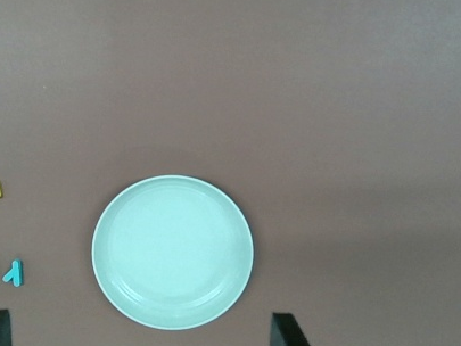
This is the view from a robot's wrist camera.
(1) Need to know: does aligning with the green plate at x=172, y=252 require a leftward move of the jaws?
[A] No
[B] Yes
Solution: [A]
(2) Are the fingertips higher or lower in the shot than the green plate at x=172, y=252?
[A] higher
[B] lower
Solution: [B]
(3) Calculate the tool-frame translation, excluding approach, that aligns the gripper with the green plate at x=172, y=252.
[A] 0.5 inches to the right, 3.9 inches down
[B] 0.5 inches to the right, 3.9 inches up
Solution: [A]
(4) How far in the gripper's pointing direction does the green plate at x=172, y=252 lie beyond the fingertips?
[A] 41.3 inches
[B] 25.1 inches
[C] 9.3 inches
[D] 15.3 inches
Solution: [D]
